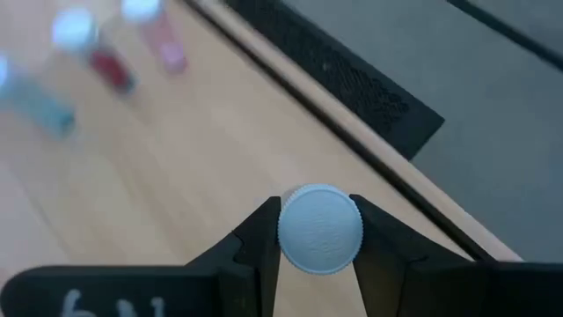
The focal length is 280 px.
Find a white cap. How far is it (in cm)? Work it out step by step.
Position in the image: (319, 224)
Opposite edges: (320, 184), (320, 274)
Span in pixels = 274 - 184 = 90 px
True span ~ 2.6 cm
Depth = focal length * true span / span in pixels = 280 * 2.6 / 90 = 8.1 cm
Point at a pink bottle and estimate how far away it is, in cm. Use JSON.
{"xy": [145, 18], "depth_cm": 19.3}
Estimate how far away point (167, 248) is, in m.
0.197
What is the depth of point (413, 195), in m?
0.208
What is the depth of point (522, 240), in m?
0.942
